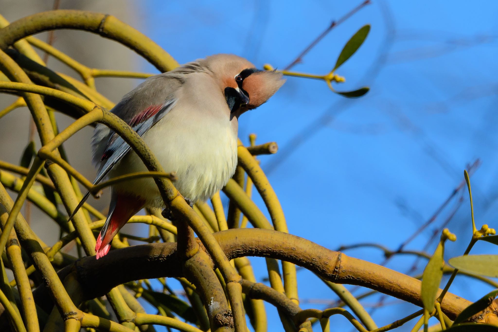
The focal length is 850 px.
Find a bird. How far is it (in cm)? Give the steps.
Location: (179, 134)
Edges: (68, 219), (252, 64)
Size in the image = √((252 - 68)² + (219 - 64)²) = 241 px
Physical size ≈ 15.6 cm
Depth = focal length · physical size / size in the image = 850 · 15.6 / 241 = 55.0 cm
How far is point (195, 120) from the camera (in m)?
0.543
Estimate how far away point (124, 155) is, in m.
0.533
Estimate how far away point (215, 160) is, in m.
0.534
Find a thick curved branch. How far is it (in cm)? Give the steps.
Location: (252, 246)
Edges: (64, 270), (470, 303)
Size in the image = √((470 - 64)² + (303 - 270)²) = 407 px
Physical size ≈ 21.6 cm
Depth = focal length · physical size / size in the image = 850 · 21.6 / 407 = 45.1 cm
